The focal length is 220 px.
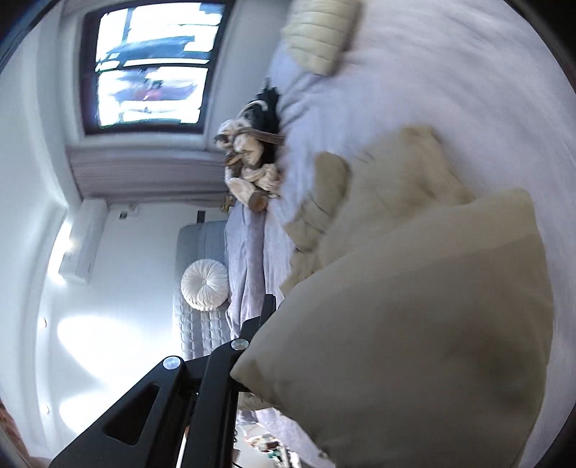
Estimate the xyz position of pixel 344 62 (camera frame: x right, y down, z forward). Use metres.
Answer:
(0.153, -0.441, 0.377)

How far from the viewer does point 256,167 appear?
2.794 feet

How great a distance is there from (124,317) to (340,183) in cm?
190.0

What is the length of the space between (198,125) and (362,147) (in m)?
1.943

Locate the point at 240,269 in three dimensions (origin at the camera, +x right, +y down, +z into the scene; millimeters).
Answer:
(-231, 132, 1261)

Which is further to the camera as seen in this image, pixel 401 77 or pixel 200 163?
pixel 200 163

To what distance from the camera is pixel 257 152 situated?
80.1 centimetres

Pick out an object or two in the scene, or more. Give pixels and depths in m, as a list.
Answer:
- round white cushion [205, 284]: 1.479 m

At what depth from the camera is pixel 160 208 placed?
2.137 metres

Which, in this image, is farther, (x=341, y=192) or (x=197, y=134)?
(x=197, y=134)

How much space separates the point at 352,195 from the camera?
13.90 inches

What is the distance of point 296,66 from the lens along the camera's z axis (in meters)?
0.610

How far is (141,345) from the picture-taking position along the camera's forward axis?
1389 mm

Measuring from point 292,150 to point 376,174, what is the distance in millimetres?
466

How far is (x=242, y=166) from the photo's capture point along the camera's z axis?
102.2 centimetres

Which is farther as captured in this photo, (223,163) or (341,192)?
(223,163)

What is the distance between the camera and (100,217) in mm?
1704

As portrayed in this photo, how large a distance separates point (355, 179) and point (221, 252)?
1.516 meters
